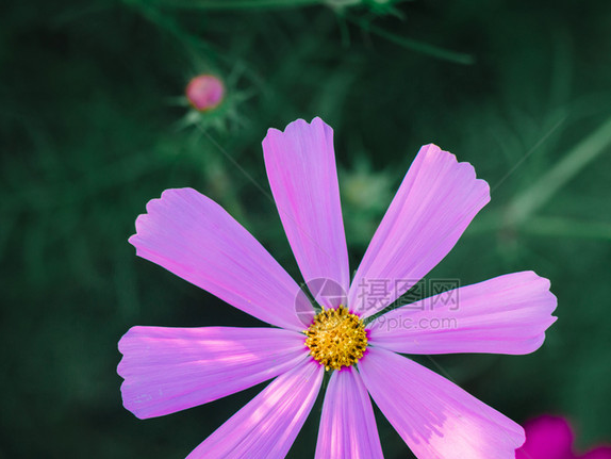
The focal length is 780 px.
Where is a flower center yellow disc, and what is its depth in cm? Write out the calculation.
Pixel: (336, 338)
Opposite edges: (330, 308), (343, 366)
Size in the image = √((343 − 330)² + (366 − 308)²) = 59 px
True size ≈ 1.0 cm
Distance from the camera = focal length × true size / size in the image = 780 × 1.0 / 59 = 13.2 cm
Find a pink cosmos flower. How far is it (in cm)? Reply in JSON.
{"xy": [331, 345], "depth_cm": 13.1}
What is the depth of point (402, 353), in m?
0.131
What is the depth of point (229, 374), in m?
0.126
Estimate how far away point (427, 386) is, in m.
0.128
